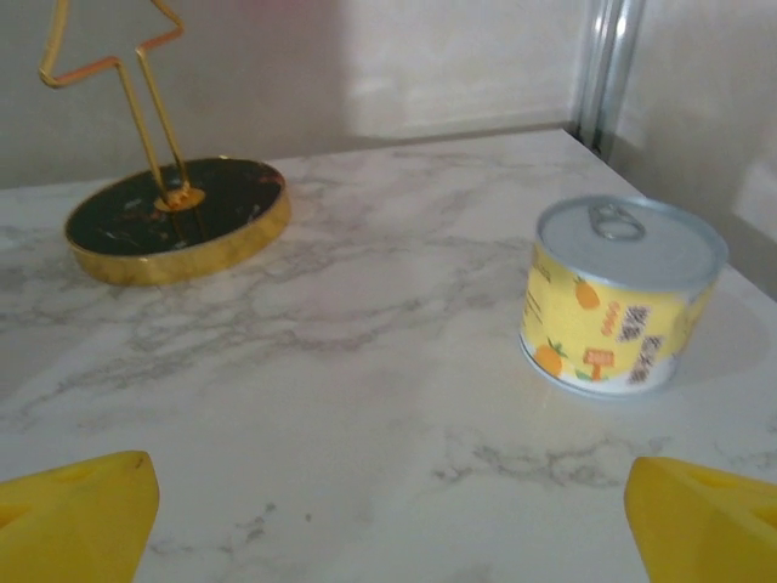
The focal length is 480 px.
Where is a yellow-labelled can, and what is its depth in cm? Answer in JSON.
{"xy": [619, 299], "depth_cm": 17.9}
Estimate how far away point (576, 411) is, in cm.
20.7
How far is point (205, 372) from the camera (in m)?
0.238
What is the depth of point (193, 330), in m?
0.263
